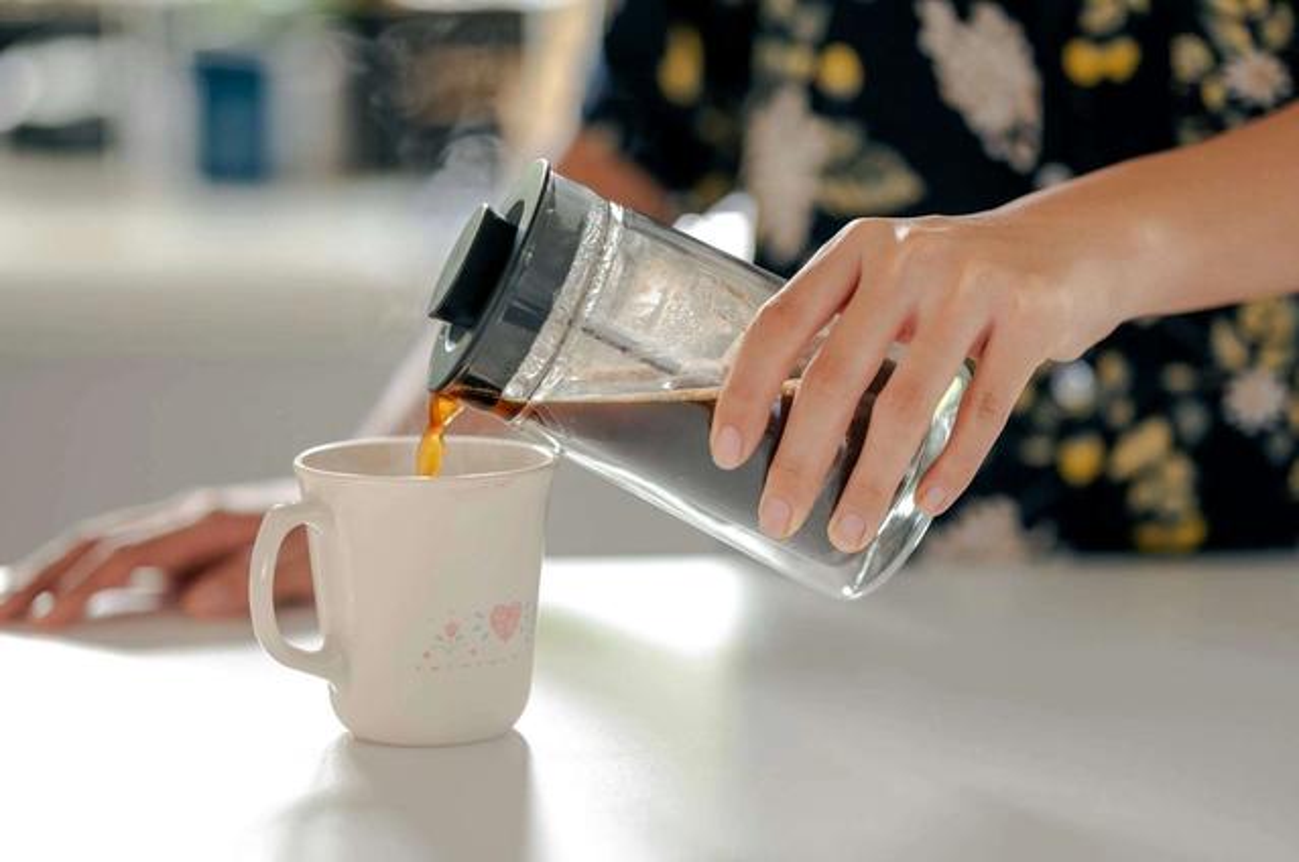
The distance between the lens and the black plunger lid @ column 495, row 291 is 0.871 meters.
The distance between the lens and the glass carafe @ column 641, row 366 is 0.912 meters.
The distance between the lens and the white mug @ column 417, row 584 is 0.931 meters.
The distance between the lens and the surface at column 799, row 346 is 0.887 meters.
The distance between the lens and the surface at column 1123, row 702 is 1.005 meters.
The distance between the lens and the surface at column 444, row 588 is 0.932 meters.
